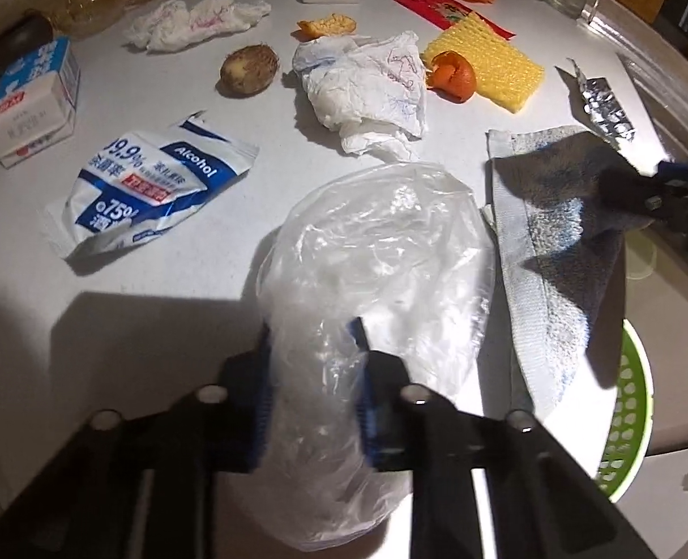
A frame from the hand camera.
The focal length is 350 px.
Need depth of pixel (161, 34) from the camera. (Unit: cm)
~19.8 centimeters
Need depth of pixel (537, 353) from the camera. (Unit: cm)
~12.4 centimeters
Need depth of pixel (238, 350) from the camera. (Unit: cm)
~13.0 centimeters
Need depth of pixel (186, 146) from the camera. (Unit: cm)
~13.9 centimeters
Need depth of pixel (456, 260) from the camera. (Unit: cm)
~12.0 centimeters
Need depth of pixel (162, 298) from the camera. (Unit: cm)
~13.3 centimeters
